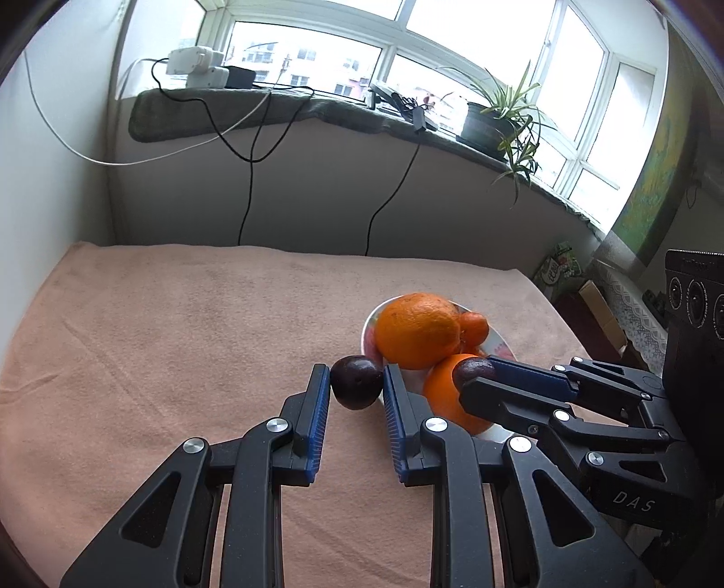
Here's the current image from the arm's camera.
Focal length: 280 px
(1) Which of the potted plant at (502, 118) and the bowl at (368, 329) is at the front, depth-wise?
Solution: bowl
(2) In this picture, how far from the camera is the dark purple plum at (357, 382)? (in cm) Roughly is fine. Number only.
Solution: 11
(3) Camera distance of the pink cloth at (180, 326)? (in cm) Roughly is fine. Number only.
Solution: 22
